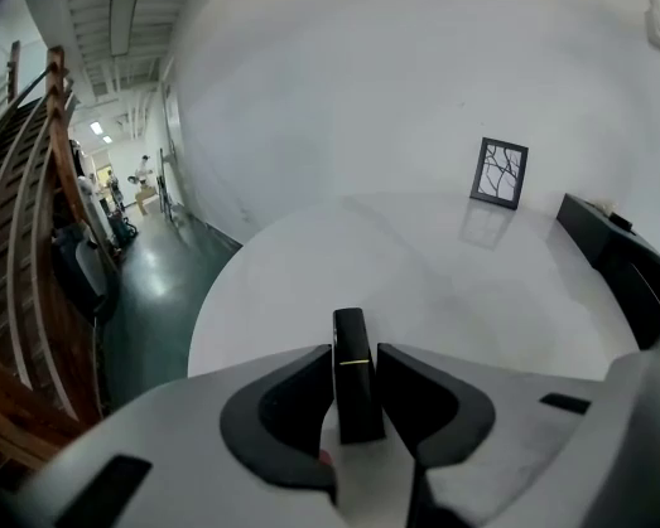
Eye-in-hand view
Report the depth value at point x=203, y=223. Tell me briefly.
Judging by eye, point x=203, y=223 is 92.0 inches from the camera.
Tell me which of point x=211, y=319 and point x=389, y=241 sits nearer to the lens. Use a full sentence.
Looking at point x=211, y=319 and point x=389, y=241, what sits nearer the lens is point x=211, y=319.
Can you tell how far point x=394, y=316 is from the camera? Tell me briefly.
Point x=394, y=316 sits 5.4 inches from the camera.
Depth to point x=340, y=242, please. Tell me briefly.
The depth of point x=340, y=242 is 9.2 inches.
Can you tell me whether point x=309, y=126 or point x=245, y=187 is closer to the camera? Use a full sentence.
In the comparison between point x=309, y=126 and point x=245, y=187, the closer to the camera is point x=309, y=126.
